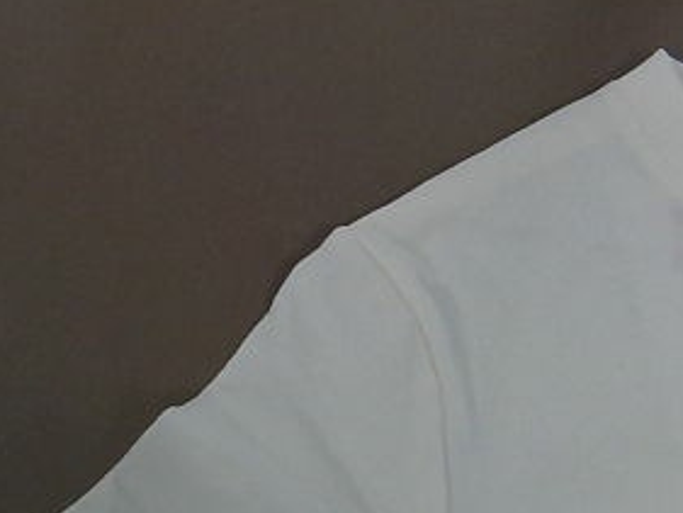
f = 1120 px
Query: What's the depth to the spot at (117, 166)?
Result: Approximately 38.7 cm.
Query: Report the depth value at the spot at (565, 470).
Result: Around 33.7 cm.
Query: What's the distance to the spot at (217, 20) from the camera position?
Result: Around 41.4 cm.
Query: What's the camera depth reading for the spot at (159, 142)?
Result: 39.1 cm from the camera.
